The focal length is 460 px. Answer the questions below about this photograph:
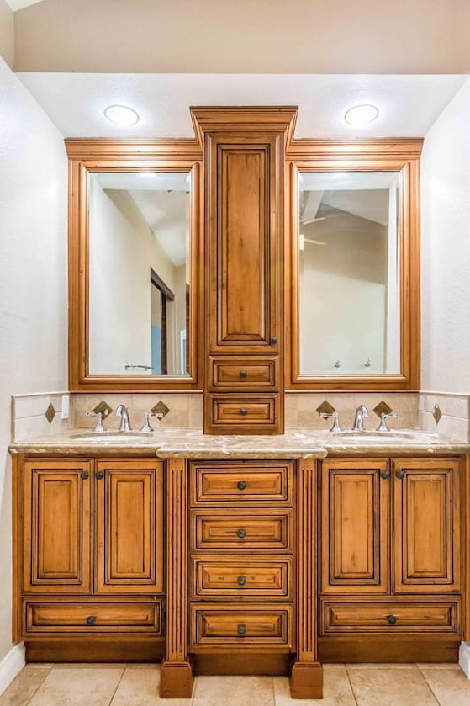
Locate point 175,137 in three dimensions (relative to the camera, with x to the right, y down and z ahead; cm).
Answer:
(-32, -114, 245)

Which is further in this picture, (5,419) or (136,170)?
(136,170)

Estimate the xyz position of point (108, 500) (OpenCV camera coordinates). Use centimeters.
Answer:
(-53, 61, 188)

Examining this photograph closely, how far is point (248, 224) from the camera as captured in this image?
7.10 ft

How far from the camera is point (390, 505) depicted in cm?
190

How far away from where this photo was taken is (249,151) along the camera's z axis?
2.16 meters

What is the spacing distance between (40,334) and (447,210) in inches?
79.1

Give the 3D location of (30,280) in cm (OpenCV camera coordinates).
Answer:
(-92, -33, 206)

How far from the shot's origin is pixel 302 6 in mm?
1962

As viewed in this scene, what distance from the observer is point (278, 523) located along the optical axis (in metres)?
1.80

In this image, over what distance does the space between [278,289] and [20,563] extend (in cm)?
163

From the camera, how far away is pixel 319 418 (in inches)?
97.2

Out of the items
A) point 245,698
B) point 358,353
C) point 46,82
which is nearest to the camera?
point 245,698

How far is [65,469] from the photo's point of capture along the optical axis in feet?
6.22

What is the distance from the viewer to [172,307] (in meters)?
2.49

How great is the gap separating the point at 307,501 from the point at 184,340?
3.64ft

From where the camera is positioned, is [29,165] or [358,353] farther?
[358,353]

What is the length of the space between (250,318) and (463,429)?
1.05 metres

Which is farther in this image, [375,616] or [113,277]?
[113,277]

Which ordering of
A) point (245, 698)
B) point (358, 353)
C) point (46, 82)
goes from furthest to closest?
point (358, 353) → point (46, 82) → point (245, 698)

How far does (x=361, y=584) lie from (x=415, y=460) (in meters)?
0.56

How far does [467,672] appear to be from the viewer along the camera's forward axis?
1.83 meters

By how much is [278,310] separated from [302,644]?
1390 millimetres
